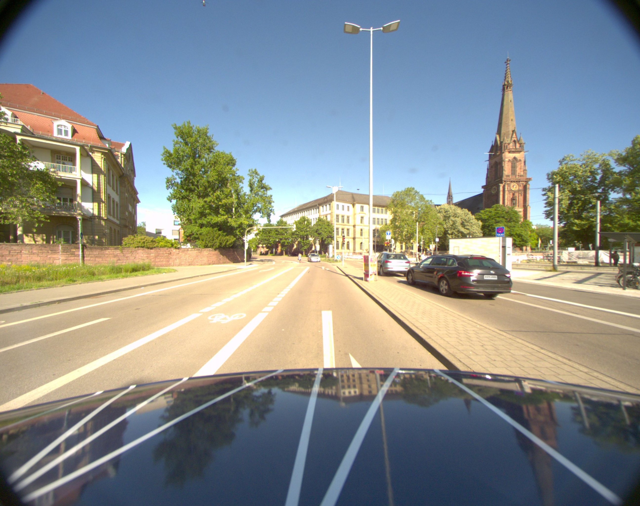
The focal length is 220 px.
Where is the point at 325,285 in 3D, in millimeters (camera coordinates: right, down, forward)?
(206, 1552, 11598)

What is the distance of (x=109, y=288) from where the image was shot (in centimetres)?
1116

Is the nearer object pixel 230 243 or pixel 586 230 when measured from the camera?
pixel 230 243

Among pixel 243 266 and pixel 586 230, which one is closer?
pixel 243 266

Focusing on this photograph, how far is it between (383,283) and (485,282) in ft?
15.2

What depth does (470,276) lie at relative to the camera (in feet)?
22.5

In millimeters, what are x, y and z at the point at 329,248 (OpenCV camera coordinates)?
(2500, -2212, 68745)

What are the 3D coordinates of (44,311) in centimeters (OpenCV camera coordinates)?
(-910, 183, 740)

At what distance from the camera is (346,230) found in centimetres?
7930

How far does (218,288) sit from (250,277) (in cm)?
508

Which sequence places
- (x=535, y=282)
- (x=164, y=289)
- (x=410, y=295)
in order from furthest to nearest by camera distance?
(x=535, y=282)
(x=164, y=289)
(x=410, y=295)

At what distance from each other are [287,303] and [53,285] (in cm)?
1198

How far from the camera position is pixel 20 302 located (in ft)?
26.3

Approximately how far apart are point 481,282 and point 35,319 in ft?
43.0

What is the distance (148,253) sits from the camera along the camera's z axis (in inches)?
939

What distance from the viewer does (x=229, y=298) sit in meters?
8.81

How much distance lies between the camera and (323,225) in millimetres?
67677

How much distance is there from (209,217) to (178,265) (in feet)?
25.7

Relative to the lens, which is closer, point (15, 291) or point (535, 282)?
point (15, 291)

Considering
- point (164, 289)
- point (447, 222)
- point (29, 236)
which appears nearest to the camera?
point (164, 289)

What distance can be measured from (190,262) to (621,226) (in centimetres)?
6816

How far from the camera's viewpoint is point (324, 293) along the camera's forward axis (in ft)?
30.7

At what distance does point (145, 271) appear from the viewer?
17.6 meters
